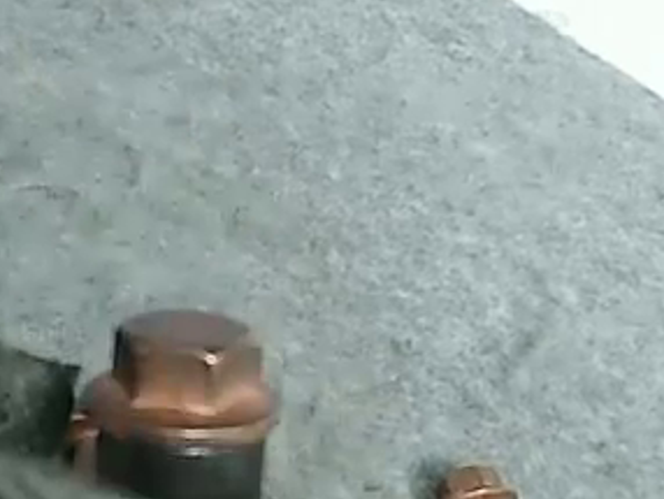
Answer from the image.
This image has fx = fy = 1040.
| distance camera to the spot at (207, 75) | 353 mm. |
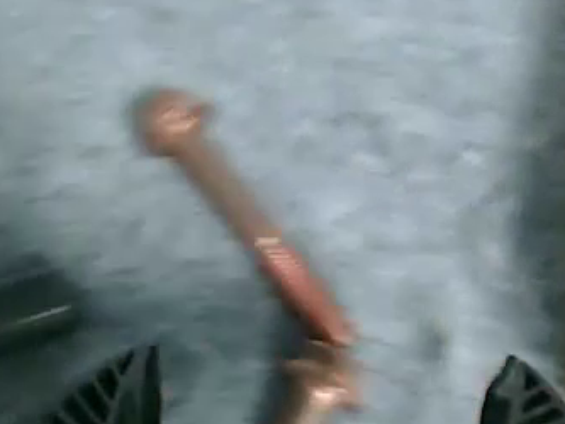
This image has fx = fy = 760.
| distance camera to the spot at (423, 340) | 180 mm. |
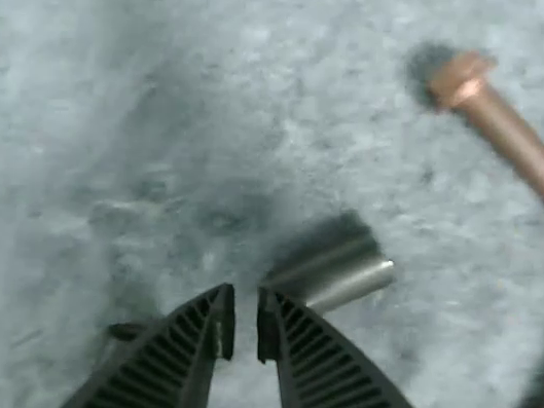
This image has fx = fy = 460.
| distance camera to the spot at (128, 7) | 158 mm. |
